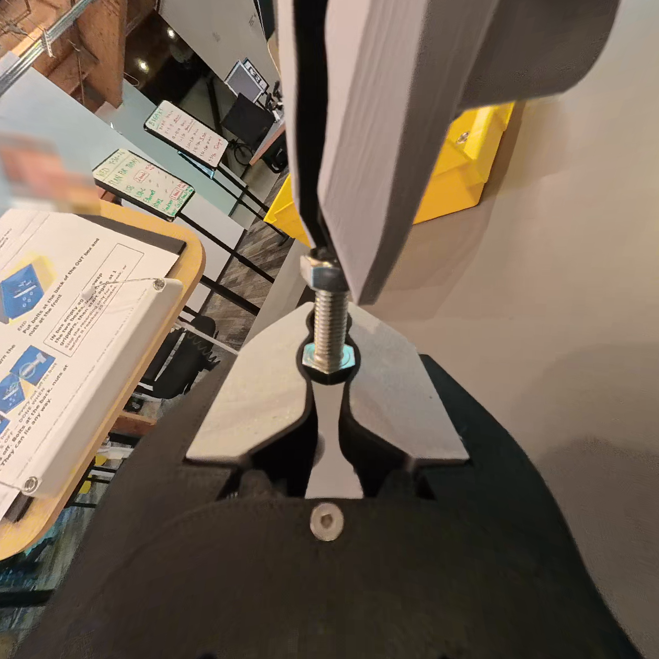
Prompt: What's the camera's distance to the spot at pixel (91, 312) in cm? Answer in JSON.
Response: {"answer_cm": 28.5}

Prompt: Compute the depth of the bolt @ (330, 324) in camera coordinates. (Unit: cm) Answer in JSON.
Response: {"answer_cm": 7.8}

Prompt: What is the distance between the camera and the spot at pixel (286, 54) in cm? Answer in JSON.
Response: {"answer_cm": 6.9}

Prompt: Could you figure out which of the spot at pixel (88, 625) and the spot at pixel (576, 132) is farther away? Answer in JSON.
Response: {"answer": "spot at pixel (576, 132)"}

